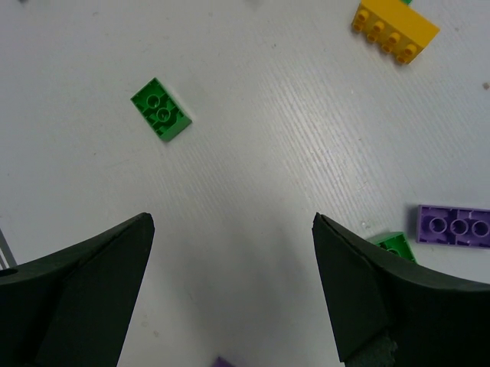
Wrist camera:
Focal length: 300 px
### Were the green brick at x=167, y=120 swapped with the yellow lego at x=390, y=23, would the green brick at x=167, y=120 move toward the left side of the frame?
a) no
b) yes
a

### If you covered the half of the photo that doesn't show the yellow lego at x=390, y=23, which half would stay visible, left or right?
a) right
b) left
a

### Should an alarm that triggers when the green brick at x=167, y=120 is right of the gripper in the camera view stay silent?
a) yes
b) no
a

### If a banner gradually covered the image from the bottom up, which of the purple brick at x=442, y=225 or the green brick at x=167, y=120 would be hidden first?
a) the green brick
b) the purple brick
b

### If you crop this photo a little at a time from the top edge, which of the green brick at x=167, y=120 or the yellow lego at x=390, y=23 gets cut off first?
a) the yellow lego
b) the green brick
a

